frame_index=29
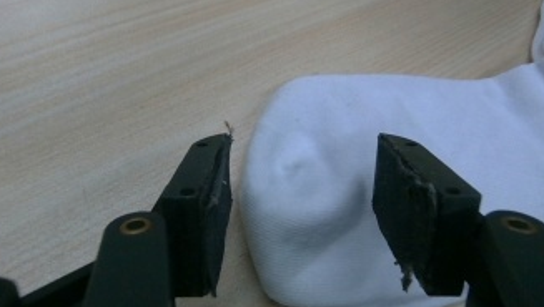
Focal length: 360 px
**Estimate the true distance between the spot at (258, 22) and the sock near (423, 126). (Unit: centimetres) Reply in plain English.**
Roughly 8.3cm.

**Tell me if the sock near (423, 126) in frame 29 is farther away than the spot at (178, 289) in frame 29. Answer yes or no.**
yes

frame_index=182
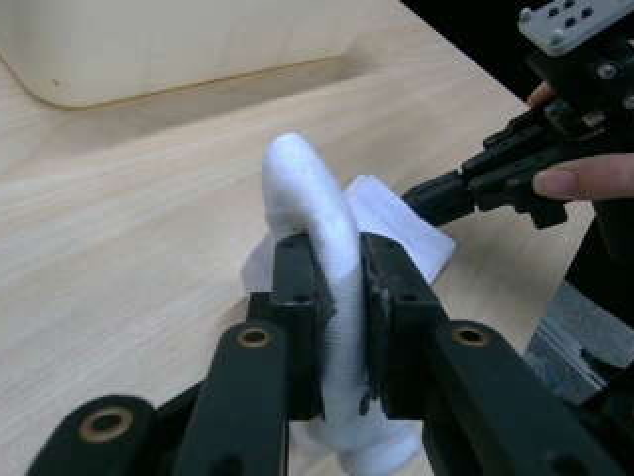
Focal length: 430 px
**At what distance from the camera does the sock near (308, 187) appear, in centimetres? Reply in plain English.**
10.6cm or so.

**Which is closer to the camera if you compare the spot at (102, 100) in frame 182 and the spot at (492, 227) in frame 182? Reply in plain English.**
Closer: the spot at (102, 100) in frame 182

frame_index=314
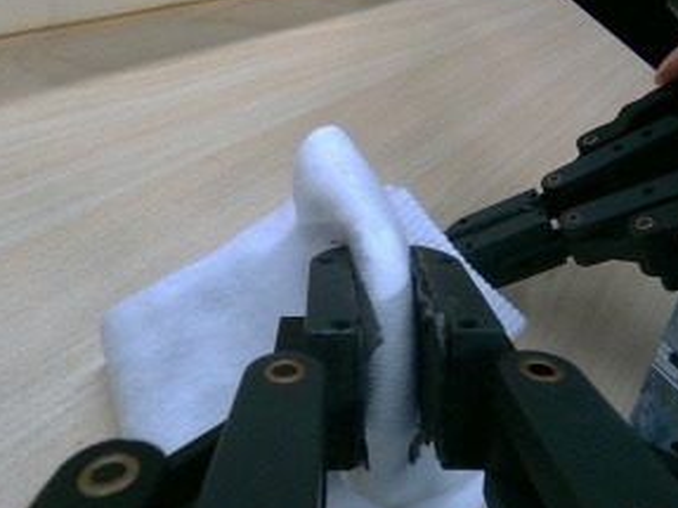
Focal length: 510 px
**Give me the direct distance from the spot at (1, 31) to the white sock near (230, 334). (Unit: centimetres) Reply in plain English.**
About 15.0cm, straight-line.

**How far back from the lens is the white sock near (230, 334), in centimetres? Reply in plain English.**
Looks like 12.8cm.

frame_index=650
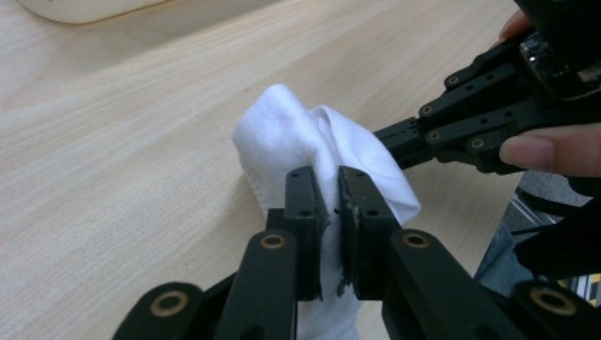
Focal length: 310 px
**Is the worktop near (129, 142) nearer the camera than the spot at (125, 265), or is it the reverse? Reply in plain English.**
The spot at (125, 265).

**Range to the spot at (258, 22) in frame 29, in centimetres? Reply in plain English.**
Its depth is about 15.7cm.

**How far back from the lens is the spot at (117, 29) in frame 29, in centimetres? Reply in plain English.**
I'd say 14.1cm.

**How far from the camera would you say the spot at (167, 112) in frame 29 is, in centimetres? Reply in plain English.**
I'd say 13.0cm.

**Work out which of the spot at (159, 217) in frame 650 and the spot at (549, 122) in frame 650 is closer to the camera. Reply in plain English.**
The spot at (549, 122) in frame 650 is closer to the camera.

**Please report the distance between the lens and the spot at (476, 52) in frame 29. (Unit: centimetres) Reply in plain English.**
Close to 17.8cm.

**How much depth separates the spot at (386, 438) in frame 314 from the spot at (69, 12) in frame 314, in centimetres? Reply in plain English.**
10.9cm, approximately.

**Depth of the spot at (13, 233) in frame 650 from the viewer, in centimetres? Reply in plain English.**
About 12.7cm from the camera.

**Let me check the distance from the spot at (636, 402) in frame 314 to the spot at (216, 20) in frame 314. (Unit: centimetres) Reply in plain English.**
25.7cm or so.

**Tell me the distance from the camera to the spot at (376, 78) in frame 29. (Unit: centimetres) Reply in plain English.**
About 15.0cm.

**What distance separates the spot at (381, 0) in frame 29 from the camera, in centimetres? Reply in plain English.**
I'd estimate 18.0cm.

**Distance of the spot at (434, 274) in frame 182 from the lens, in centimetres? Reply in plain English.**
The depth is 25.5cm.

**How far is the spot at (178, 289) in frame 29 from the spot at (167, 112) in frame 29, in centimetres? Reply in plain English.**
Approximately 7.4cm.

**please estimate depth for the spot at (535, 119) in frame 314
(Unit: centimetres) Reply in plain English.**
Around 31.2cm.

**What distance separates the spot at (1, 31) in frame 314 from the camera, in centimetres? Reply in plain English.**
That's 18.5cm.

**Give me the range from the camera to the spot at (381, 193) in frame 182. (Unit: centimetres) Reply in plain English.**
26.0cm or so.

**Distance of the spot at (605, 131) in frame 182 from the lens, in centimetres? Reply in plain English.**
It's about 21.4cm away.

